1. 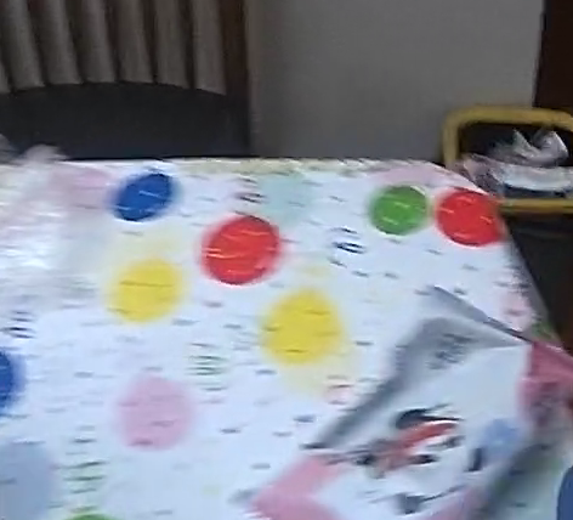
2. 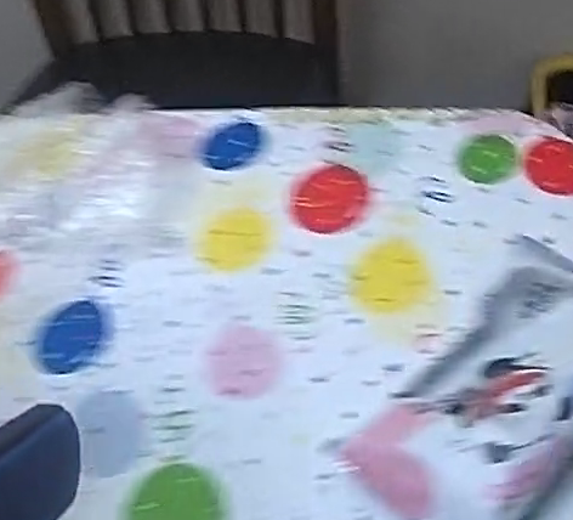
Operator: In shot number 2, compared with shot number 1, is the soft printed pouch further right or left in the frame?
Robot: right
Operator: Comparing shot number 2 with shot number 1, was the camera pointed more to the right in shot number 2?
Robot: no
